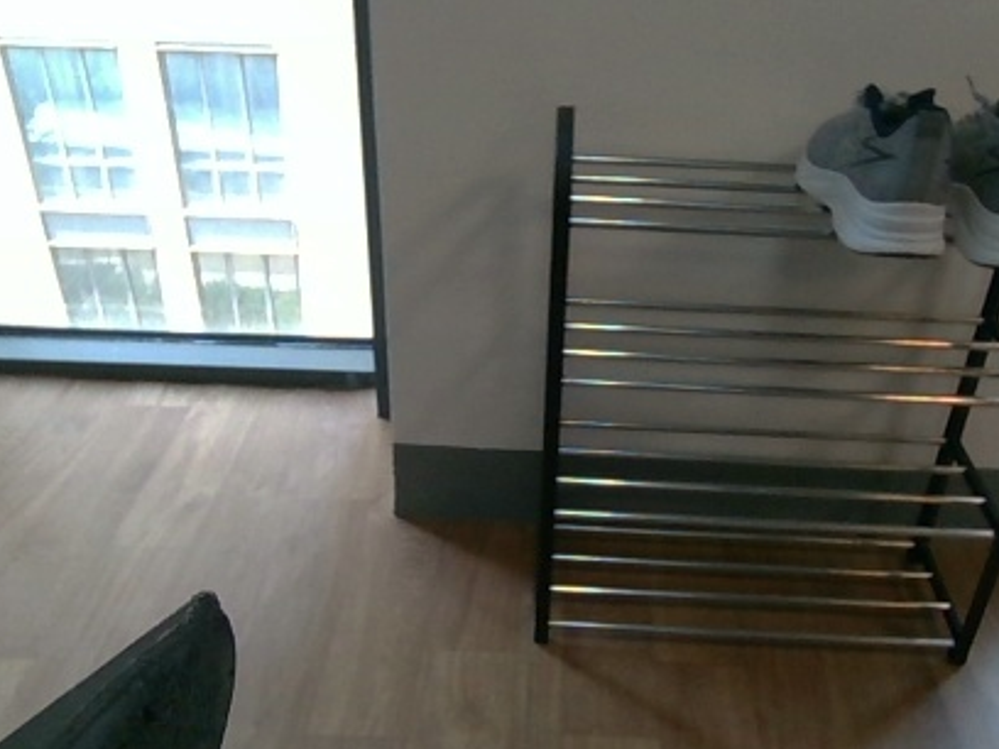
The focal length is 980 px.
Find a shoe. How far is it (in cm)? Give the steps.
Position in the image: (872, 165)
Endpoints: (867, 253), (878, 89)
Apparent size = √((878 - 867)² + (253 - 89)²) = 164 px
Physical size ≈ 14.0 cm
Distance from the camera = focal length · physical size / apparent size = 980 · 14.0 / 164 = 83.7 cm
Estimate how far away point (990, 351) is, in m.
1.086
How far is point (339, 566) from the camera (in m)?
1.129
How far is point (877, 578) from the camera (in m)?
1.109
